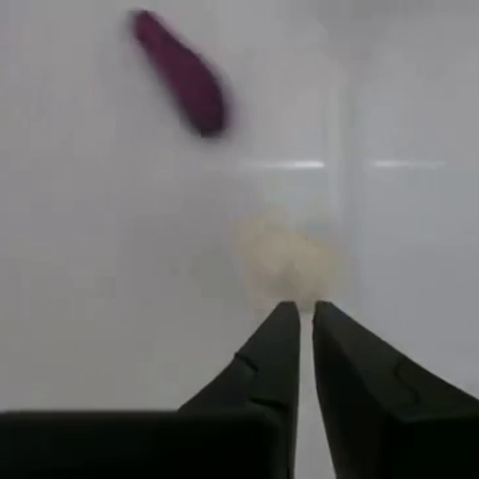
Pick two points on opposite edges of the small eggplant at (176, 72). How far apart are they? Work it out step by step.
Physical span ≈ 1.7 cm
Endpoints: (163, 81), (200, 58)
Span in the image = √((200 − 163)² + (81 − 58)²) = 44 px
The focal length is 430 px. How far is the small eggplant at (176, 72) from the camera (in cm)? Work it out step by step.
Depth = focal length × physical span / span in the image = 430 × 1.7 / 44 = 16.6 cm
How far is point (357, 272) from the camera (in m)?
0.21
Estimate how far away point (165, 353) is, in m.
0.20
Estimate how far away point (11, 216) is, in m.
0.19
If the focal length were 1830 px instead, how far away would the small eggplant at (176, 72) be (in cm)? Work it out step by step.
Depth = focal length × physical span / span in the image = 1830 × 1.7 / 44 = 70.7 cm
